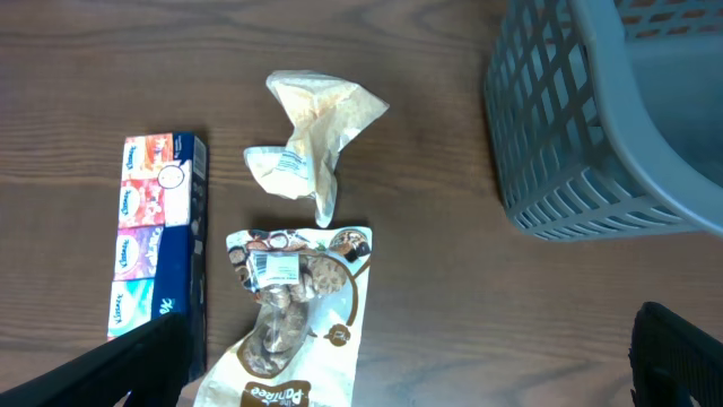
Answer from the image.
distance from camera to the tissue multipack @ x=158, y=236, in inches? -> about 14.6 inches
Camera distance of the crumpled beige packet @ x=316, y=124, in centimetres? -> about 41.0 centimetres
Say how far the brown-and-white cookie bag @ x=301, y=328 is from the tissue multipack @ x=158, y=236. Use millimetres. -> about 173 millimetres
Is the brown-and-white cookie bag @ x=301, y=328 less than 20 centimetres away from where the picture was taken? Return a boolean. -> false
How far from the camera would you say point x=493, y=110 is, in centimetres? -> about 40.0 centimetres
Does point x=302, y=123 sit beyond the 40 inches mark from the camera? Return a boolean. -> false
